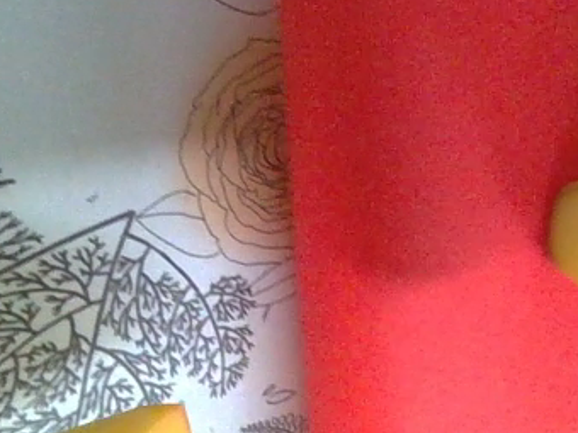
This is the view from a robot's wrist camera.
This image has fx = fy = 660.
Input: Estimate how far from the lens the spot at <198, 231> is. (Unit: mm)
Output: 115
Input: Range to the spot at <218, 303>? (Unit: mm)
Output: 121
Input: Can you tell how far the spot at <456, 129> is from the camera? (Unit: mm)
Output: 101
